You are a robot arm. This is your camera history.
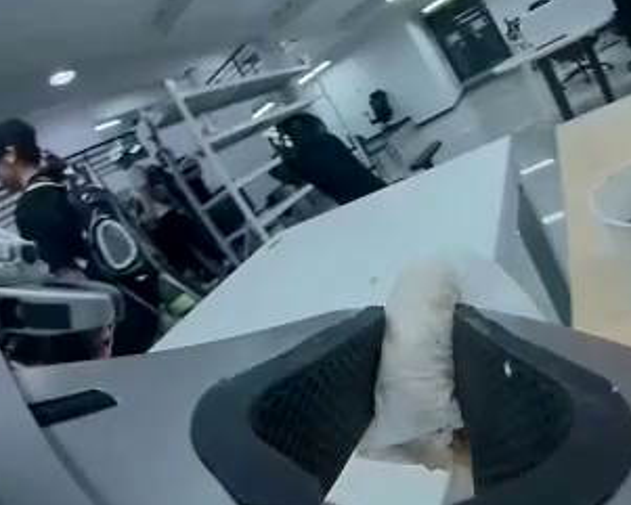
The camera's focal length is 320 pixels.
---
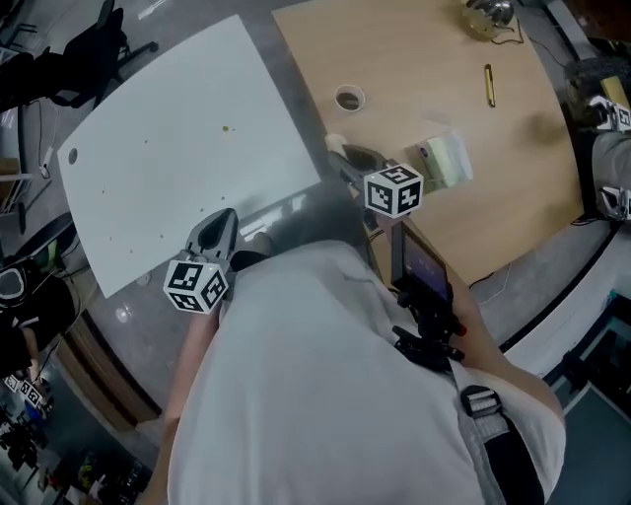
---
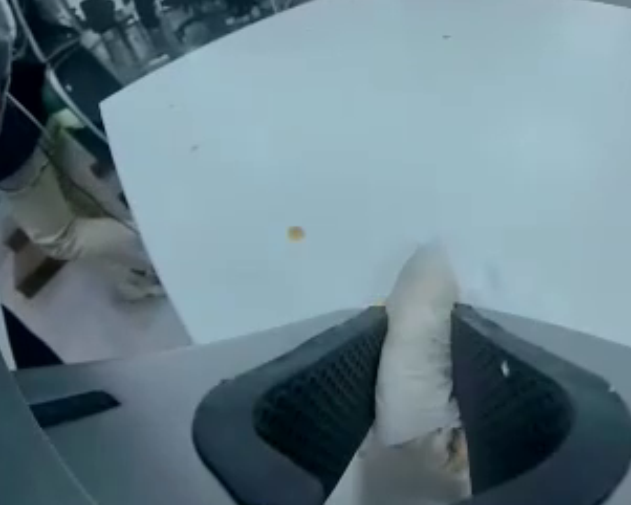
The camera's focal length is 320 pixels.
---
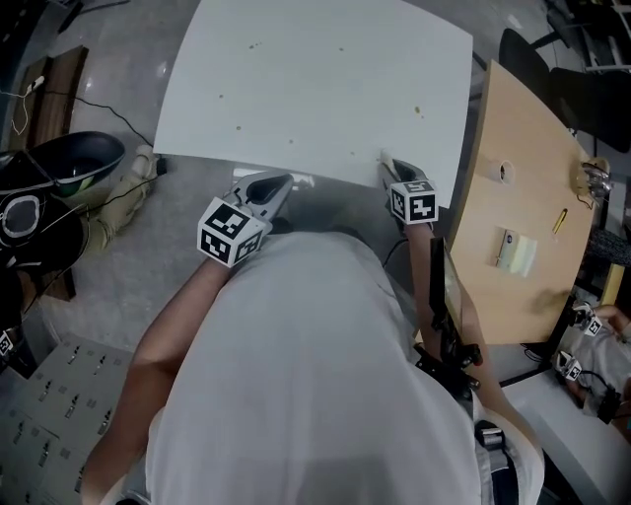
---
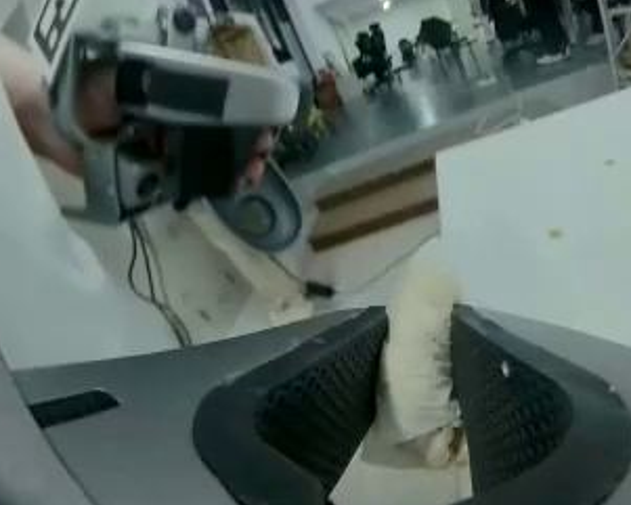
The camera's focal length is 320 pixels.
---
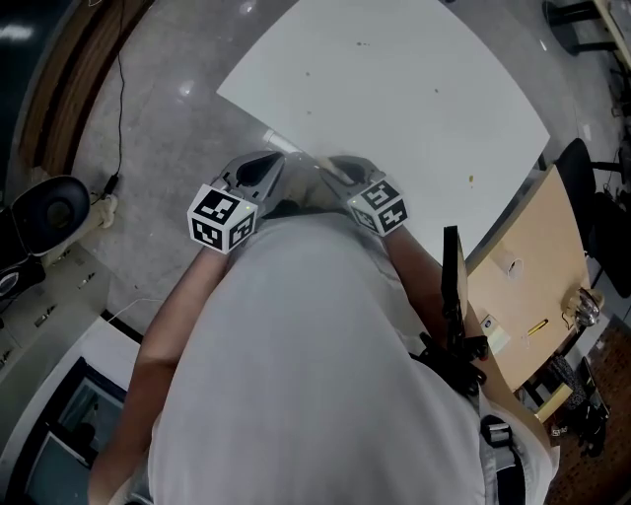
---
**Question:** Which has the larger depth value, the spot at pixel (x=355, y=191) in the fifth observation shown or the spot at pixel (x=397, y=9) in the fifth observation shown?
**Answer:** The spot at pixel (x=397, y=9) in the fifth observation shown.

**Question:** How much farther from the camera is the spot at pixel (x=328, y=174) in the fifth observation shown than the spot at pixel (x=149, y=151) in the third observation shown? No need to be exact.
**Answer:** 227 centimeters.

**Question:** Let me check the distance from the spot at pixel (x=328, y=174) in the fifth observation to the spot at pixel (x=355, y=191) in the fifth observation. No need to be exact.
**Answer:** 50 centimeters.

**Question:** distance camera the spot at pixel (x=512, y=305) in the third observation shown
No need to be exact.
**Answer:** 12 centimeters.

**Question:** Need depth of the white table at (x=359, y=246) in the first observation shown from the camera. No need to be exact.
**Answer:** 55 centimeters.

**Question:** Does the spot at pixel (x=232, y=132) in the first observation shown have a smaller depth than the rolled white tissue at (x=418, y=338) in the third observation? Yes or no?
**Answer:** No.

